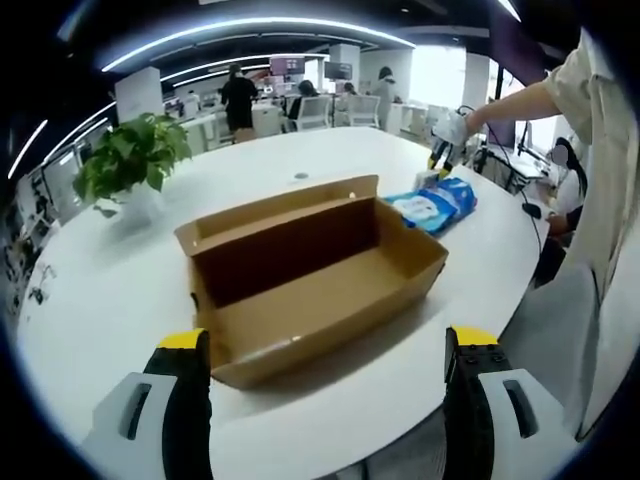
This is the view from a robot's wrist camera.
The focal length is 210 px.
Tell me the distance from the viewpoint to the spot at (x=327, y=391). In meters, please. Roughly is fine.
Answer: 0.19m
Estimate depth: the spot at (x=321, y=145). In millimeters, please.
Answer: 839mm
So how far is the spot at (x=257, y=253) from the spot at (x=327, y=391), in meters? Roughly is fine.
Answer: 0.20m
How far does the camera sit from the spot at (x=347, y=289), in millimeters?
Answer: 299mm
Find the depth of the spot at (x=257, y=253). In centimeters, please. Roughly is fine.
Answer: 28cm
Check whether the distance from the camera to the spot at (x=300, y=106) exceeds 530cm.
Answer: no
